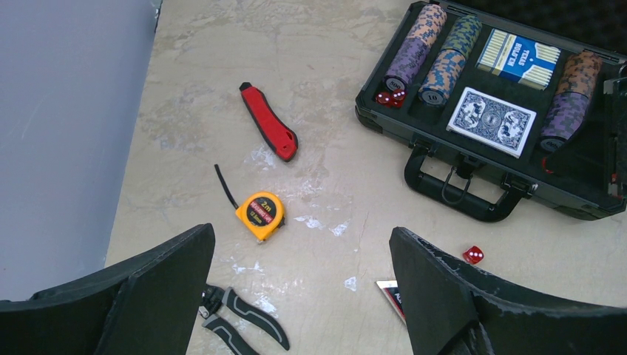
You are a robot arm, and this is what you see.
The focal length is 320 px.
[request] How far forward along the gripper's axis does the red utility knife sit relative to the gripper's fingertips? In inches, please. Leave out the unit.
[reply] 10.6
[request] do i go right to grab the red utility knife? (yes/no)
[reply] no
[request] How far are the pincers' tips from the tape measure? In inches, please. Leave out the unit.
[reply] 11.1
